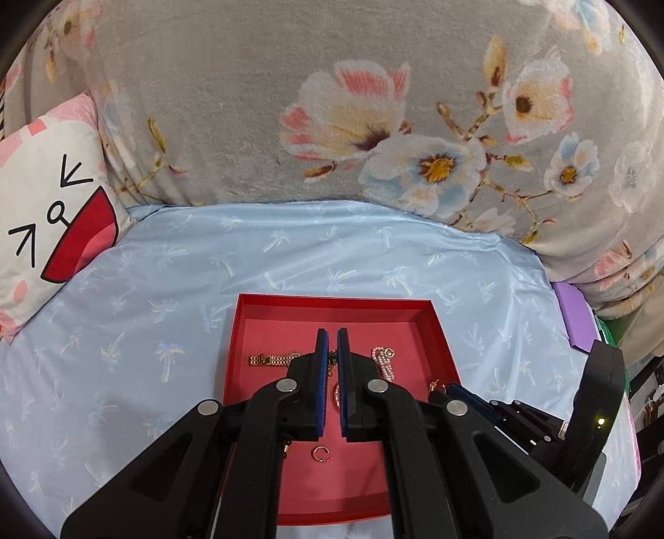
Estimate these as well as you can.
Operator: Does pixel 452,315 sit beyond the 0.6 metres mark from the camera?
Robot: No.
Operator: I need to know: is pixel 409,253 nearer the camera than pixel 299,387 is?
Robot: No.
Operator: Measure how far pixel 299,387 and pixel 409,253 are from each other.
Robot: 0.37 metres.
